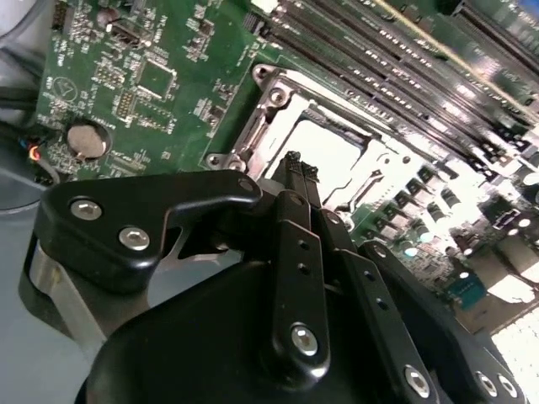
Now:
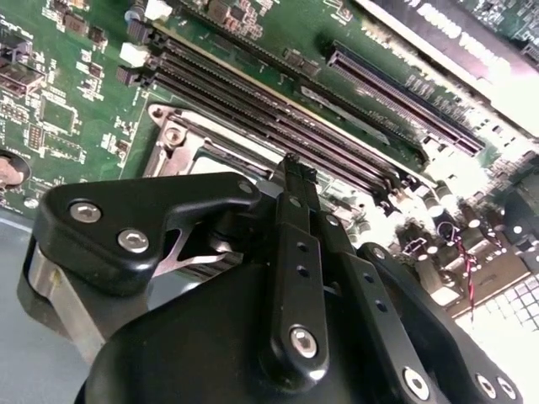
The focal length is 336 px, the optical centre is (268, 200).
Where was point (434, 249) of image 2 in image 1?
[527, 222]
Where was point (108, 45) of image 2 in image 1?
[224, 1]
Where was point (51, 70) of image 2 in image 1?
[160, 27]
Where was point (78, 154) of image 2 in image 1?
[167, 123]
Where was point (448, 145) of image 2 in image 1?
out of view
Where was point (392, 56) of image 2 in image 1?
[508, 10]
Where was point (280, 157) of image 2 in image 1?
[380, 123]
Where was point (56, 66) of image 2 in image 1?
[165, 23]
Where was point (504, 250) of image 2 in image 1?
out of view
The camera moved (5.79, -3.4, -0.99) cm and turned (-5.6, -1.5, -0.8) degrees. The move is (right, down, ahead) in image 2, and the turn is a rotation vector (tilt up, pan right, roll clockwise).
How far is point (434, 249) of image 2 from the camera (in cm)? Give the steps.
In image 1: (527, 222)
Lens distortion: small
Corrected for the turn = (527, 222) rotated by (5.6, 1.5, 0.8) degrees = (541, 193)
Shift in x = 541 − 434 = 107 px
Pixels from centre = 541 − 268 = 273 px
Depth = (focal length × move right − pixels from centre × move ahead) / shift = (336 × 5.79 − 273 × (-0.99)) / 107 = (1945.44 − (-270.27)) / 107 = 2215.71 / 107 = 20.7 cm
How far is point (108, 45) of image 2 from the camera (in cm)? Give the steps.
In image 1: (224, 1)
Lens distortion: small
Corrected for the turn = (224, 1) rotated by (5.6, 1.5, 0.8) degrees = (233, -46)
Shift in x = 233 − 108 = 125 px
Pixels from centre = 233 − 268 = -35 px
Depth = (focal length × move right − pixels from centre × move ahead) / shift = (336 × 5.79 − (-35) × (-0.99)) / 125 = (1945.44 − 34.65) / 125 = 1910.79 / 125 = 15.3 cm
